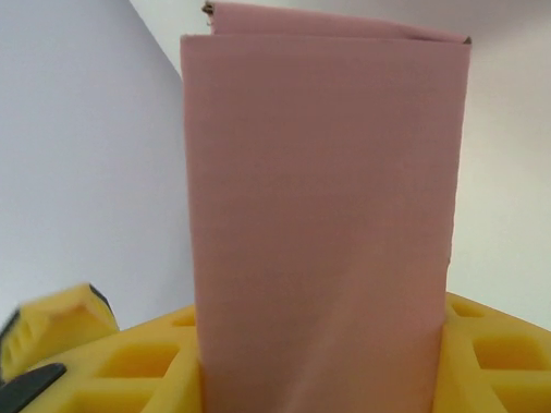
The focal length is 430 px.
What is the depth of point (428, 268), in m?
0.069
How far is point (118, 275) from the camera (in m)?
0.677
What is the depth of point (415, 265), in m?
0.068
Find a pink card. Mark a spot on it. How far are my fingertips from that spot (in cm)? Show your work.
Where the fingertips would meet: at (322, 317), depth: about 9.4 cm
Pink card: at (323, 118), depth: about 6.2 cm
Forward = object depth - fingertip depth = 6.2 - 9.4 = -3.2 cm
Right of the fingertips: about 0.0 cm
Down from the fingertips: about -4.1 cm
Straight-line distance = sqrt(forward^2 + right^2 + down^2) = sqrt((-3.2)^2 + 0.0^2 + (-4.1)^2) = 5.2 cm
